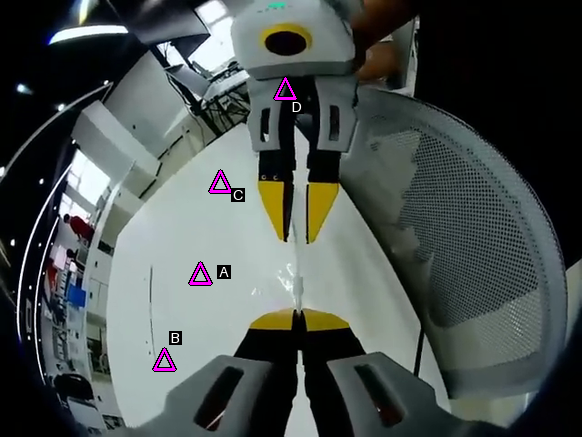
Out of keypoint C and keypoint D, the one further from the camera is keypoint C.
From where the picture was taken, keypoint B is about 29 cm away.
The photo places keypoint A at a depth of 37 cm.
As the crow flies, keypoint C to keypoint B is 51 cm.
